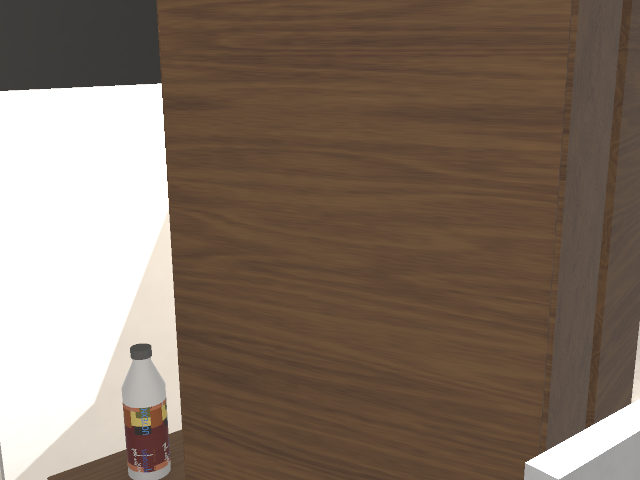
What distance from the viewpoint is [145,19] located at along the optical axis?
410.8cm

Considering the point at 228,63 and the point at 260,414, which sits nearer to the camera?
the point at 228,63

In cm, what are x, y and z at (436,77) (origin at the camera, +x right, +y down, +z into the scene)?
(10.1, -14.1, 66.2)

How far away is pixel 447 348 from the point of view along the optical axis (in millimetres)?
716

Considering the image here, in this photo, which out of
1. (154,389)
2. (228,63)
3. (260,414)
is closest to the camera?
(228,63)

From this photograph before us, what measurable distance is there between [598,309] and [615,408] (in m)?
0.200

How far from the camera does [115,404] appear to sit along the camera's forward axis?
139.5 centimetres

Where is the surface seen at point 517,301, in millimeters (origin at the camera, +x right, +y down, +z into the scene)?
(174, 54, 673)

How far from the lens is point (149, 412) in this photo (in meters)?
1.083

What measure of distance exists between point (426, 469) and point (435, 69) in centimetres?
38.7

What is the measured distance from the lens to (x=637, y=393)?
9.596ft

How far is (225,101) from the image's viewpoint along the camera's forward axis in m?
0.773

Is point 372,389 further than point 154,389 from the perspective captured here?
No

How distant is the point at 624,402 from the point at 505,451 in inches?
16.21

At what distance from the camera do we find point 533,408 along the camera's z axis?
0.688 m

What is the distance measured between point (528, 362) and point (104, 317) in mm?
874

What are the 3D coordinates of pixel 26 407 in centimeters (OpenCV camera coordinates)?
(-49.5, 28.2, 128.9)

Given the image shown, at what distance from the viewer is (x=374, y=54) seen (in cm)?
68.5

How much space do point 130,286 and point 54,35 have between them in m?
2.575

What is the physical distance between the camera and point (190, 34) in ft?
2.544

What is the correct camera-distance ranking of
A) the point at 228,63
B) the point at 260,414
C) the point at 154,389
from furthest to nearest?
1. the point at 154,389
2. the point at 260,414
3. the point at 228,63

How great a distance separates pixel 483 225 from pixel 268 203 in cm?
22.3
